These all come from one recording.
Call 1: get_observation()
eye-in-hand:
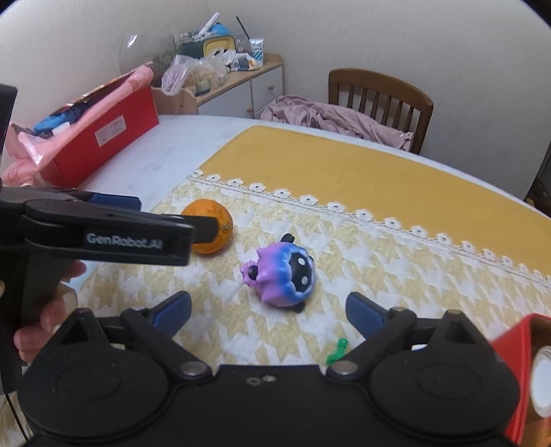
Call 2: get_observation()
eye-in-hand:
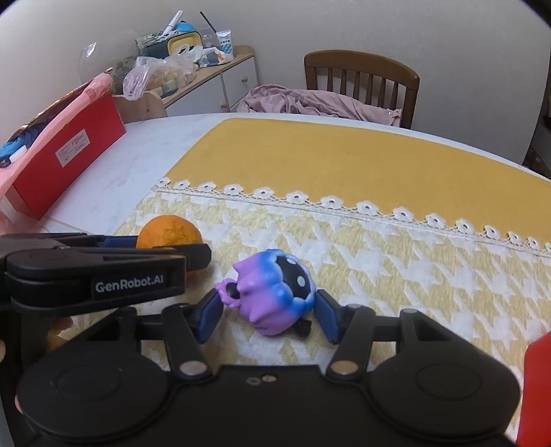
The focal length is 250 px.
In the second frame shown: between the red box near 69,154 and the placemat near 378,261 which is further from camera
the red box
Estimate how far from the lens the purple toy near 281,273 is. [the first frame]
around 19.1 cm
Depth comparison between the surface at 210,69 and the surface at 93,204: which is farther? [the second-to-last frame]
the surface at 210,69
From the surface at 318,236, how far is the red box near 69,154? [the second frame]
around 46.7 cm
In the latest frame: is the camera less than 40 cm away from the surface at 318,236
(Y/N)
Y
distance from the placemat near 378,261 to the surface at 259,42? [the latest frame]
around 102.3 cm
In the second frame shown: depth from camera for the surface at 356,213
around 23.1 cm
